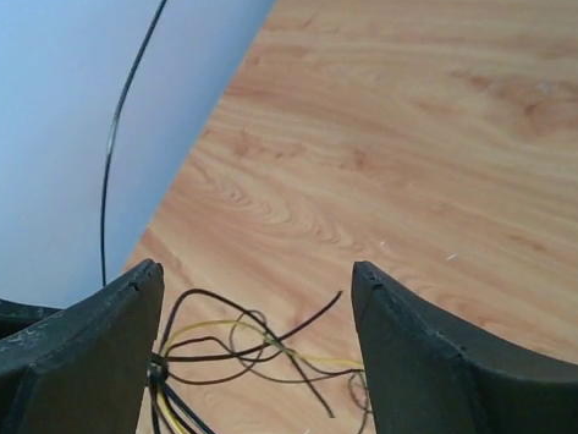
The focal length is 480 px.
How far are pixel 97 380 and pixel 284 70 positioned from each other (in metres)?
0.580

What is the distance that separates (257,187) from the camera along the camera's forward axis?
0.571 metres

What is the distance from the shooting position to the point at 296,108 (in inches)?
22.89

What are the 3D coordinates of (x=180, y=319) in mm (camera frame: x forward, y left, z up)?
(566, 131, -123)

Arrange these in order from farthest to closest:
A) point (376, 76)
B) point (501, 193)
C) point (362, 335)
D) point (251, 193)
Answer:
point (251, 193) > point (376, 76) > point (501, 193) > point (362, 335)

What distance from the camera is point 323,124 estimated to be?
0.544 metres

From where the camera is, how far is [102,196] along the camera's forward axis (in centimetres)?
65.4

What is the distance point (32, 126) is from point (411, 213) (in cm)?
45.8

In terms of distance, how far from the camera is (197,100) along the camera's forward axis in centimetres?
70.3

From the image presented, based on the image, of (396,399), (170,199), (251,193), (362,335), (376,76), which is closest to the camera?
(396,399)

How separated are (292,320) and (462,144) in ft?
0.745

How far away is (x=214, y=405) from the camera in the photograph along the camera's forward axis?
48.7cm

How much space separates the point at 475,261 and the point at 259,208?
0.253 metres

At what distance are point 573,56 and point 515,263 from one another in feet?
0.593

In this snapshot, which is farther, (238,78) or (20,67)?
(238,78)

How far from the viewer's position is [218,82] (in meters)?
0.716

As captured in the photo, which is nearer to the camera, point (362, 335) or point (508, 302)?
point (362, 335)

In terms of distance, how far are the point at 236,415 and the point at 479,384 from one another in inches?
17.43

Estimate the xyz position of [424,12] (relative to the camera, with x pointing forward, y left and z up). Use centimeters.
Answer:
(51.4, -14.5, 21.9)

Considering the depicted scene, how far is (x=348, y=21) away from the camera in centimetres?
58.2

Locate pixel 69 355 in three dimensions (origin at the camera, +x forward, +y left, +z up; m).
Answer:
(0.078, 0.037, -0.023)

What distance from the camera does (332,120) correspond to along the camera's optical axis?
53.7 cm

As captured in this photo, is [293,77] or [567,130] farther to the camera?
[293,77]
